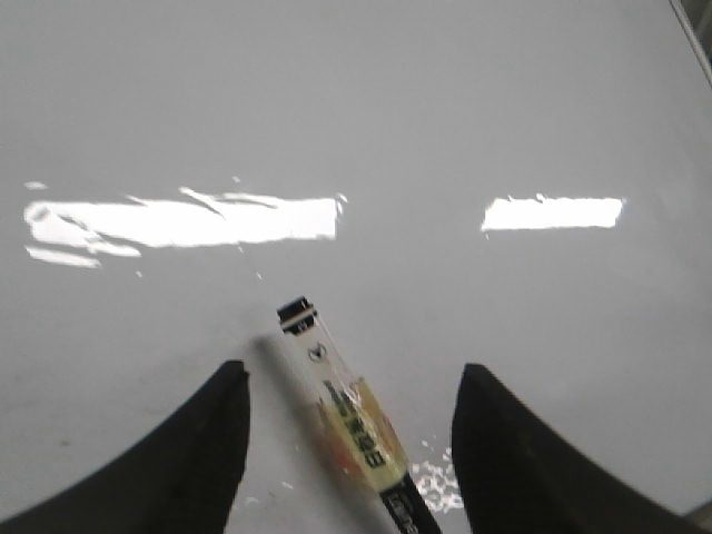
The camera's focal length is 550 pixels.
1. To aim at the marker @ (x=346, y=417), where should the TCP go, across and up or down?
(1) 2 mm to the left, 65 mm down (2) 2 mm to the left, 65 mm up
1
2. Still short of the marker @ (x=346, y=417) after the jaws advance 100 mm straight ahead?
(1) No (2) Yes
1
